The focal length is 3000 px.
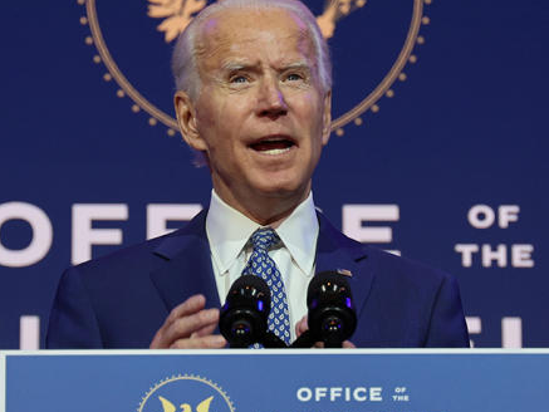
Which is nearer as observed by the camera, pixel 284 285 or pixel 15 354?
pixel 15 354

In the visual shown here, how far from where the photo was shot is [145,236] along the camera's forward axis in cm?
827

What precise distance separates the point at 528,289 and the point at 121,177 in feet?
3.84

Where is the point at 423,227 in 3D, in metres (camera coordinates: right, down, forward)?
(0.42, 0.06, 8.34)

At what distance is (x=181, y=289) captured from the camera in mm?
5932

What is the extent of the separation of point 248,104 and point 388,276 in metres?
0.46

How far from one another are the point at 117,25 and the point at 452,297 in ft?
8.67

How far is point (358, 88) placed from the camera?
8.43 meters

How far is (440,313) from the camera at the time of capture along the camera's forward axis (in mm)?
5944

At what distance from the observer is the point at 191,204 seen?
326 inches

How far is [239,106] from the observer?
20.0ft

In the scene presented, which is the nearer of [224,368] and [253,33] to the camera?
[224,368]

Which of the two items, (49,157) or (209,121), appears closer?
(209,121)

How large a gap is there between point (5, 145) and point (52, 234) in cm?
29

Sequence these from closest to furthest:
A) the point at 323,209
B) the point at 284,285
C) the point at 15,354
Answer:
the point at 15,354 → the point at 284,285 → the point at 323,209

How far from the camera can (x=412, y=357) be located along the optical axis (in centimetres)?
404

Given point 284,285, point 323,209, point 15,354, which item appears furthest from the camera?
point 323,209

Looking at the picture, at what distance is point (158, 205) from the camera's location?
27.2 ft

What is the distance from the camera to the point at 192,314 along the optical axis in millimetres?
4698

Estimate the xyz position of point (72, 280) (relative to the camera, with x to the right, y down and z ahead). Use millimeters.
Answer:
(-404, 149, 5996)

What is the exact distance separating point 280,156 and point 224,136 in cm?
18

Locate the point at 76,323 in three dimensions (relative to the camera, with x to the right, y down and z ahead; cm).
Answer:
(-39, 23, 589)

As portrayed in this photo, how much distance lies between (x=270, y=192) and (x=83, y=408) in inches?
79.5
